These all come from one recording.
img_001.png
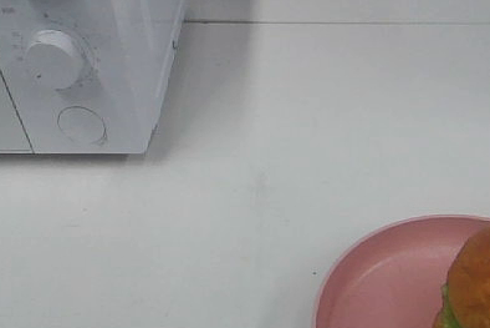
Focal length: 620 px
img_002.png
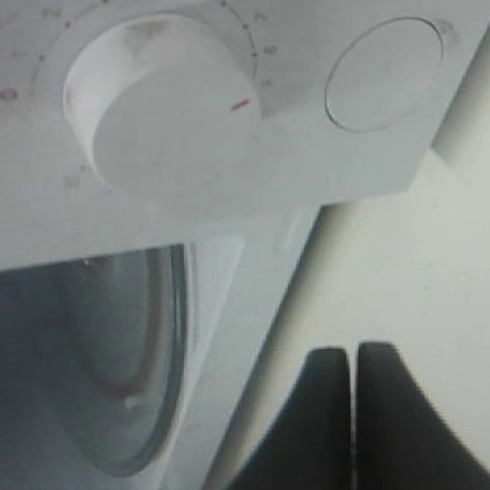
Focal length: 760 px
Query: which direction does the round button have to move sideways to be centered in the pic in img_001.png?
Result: right
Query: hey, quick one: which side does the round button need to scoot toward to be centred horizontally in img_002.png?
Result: left
